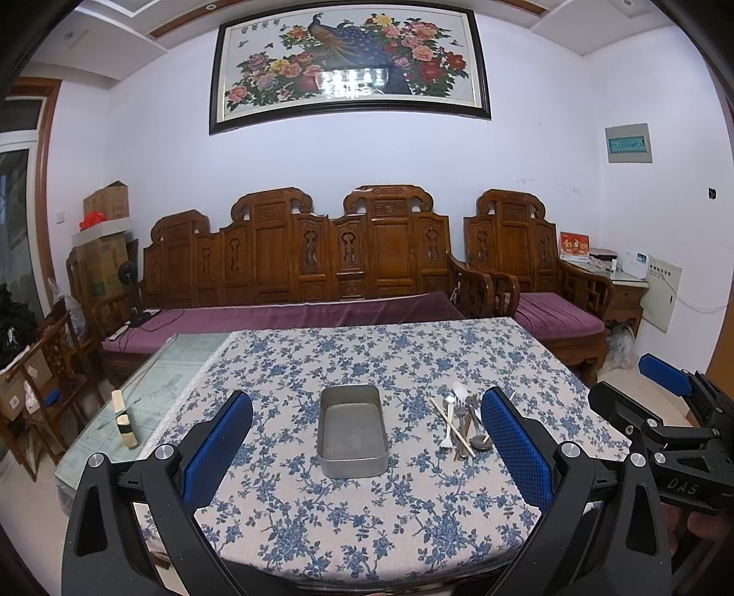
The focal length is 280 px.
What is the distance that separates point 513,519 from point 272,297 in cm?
157.2

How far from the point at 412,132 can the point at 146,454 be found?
186.7 centimetres

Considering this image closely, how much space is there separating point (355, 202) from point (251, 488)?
149.2 cm

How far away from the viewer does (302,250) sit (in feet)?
5.198

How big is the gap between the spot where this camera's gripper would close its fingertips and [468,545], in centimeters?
36.7

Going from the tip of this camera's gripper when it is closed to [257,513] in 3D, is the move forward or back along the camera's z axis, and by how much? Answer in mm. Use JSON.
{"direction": "forward", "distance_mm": 212}

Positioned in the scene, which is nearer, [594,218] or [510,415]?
[510,415]

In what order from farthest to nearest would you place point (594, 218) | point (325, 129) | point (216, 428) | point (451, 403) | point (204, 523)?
point (594, 218), point (325, 129), point (451, 403), point (204, 523), point (216, 428)

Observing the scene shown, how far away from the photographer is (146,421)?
20.16 inches

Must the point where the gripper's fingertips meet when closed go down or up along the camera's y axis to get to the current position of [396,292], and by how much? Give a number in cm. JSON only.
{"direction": "up", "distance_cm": 14.9}

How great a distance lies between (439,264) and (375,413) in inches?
47.27

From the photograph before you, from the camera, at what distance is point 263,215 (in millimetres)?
1546

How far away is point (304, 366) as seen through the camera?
76.9 cm

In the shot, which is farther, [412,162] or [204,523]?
[412,162]

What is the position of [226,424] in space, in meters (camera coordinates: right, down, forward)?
(-0.052, 0.042, 0.090)

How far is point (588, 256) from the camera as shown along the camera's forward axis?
1.526 m

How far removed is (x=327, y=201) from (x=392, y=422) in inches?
53.85

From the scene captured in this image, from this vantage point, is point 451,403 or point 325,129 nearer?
point 451,403

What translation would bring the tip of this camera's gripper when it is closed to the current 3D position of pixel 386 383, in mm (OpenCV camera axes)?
(49, 142, 555)

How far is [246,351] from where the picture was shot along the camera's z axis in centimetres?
84.8

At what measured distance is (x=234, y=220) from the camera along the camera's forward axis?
5.091 ft

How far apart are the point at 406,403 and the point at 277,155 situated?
5.129 feet

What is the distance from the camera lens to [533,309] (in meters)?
1.280

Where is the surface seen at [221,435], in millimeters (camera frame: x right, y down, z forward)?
(-52, 44, 85)

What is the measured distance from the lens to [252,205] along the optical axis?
1527mm

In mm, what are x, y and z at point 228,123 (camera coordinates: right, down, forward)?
(-885, -1212, 1346)

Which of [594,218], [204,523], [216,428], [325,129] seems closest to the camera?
[216,428]
